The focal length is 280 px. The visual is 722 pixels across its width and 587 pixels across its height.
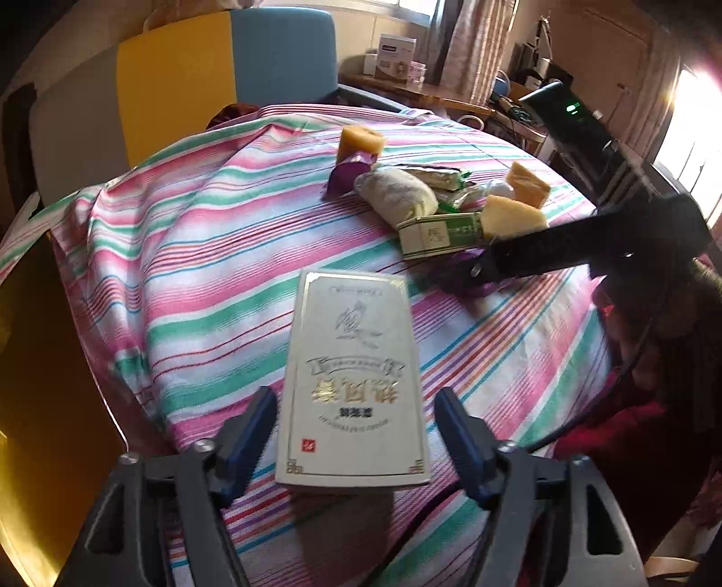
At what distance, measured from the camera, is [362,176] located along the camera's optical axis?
0.798 ft

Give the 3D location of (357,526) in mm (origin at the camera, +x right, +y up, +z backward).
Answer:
(1, -104, -108)

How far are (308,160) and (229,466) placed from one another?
1.146 feet

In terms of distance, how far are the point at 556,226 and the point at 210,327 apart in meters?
0.204

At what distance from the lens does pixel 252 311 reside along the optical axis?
0.174 meters

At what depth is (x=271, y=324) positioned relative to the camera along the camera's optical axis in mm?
171

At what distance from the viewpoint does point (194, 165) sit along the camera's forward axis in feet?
0.936

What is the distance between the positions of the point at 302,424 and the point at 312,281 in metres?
0.065

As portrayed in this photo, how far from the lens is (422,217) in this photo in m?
0.195

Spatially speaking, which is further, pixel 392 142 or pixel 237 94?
pixel 237 94

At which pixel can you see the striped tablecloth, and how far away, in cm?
(203,271), 18.6 cm

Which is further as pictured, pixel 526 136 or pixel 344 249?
pixel 526 136

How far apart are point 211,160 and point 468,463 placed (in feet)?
1.340

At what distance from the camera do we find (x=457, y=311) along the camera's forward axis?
0.196 meters

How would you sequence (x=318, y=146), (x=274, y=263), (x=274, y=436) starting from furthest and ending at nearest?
(x=318, y=146) > (x=274, y=263) > (x=274, y=436)

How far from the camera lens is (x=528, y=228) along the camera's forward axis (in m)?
0.203

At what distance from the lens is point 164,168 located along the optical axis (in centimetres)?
27.3

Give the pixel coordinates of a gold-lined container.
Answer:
(40, 384)

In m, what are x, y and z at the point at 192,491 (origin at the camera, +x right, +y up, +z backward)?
(-0.043, -0.046, -0.053)
